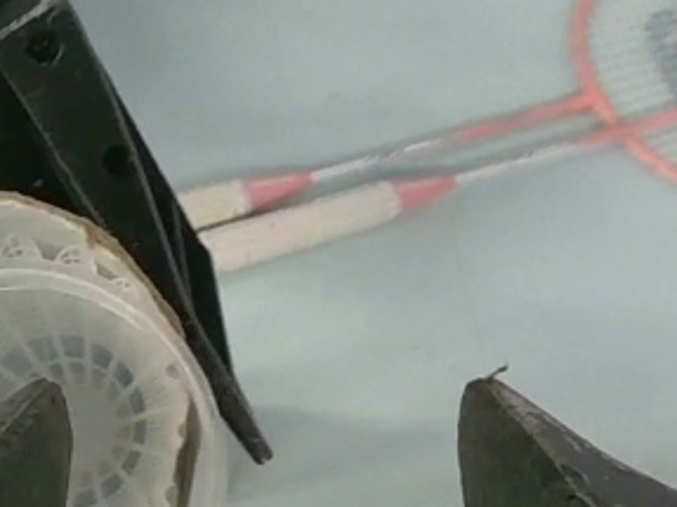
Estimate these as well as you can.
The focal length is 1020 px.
Q1. I wonder if the spot at (36, 402) is further away from the camera than the spot at (609, 253). True or false?
A1. False

Q2. How do the spot at (494, 55) and the spot at (27, 281) compare, which is closer to the camera?
A2. The spot at (27, 281)

Q3. distance camera the spot at (60, 27)
Report lengths in metres. Roughly is fine.
A3. About 0.22 m

